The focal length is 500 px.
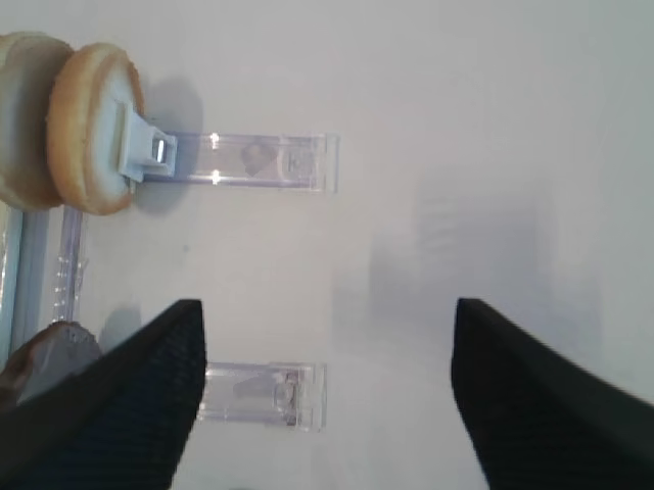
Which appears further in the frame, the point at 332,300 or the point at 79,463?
the point at 332,300

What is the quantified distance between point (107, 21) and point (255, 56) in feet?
0.343

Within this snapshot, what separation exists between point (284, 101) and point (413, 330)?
0.172 metres

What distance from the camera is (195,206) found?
328mm

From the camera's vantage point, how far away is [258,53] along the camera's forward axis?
1.095 ft

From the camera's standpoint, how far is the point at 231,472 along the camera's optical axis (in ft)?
1.047

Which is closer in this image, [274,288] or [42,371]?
[42,371]

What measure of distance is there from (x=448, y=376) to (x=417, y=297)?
0.053 metres

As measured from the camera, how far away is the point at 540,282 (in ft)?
1.047

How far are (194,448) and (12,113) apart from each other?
0.221 metres

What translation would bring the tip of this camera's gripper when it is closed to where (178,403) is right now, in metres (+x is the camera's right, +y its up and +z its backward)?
(-0.031, -0.011, 0.019)

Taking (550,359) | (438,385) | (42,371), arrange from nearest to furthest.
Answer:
(550,359) < (42,371) < (438,385)

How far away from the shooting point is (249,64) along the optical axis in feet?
1.094

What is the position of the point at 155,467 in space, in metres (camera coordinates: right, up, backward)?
(-0.032, -0.044, -0.093)

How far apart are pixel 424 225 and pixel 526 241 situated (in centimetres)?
6.6

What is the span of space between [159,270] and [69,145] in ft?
0.368

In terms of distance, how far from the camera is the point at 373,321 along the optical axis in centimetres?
32.1

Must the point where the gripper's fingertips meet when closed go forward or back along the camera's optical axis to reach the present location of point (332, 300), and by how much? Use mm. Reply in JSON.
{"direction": "forward", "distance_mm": 200}

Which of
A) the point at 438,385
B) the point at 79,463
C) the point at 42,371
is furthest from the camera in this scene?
the point at 438,385

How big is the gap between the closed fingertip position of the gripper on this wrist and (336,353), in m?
0.206

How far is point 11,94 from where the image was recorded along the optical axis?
0.238m

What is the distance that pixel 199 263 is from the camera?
1.070ft

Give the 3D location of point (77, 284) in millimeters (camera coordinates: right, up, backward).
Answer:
(-165, -36, -329)

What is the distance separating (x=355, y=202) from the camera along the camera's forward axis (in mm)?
325

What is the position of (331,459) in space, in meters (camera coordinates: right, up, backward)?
(0.001, -0.146, -0.318)

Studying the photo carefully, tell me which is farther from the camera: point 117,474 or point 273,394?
point 273,394

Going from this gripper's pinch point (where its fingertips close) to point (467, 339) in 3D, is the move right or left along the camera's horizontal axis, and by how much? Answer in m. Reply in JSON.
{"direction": "right", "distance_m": 0.031}
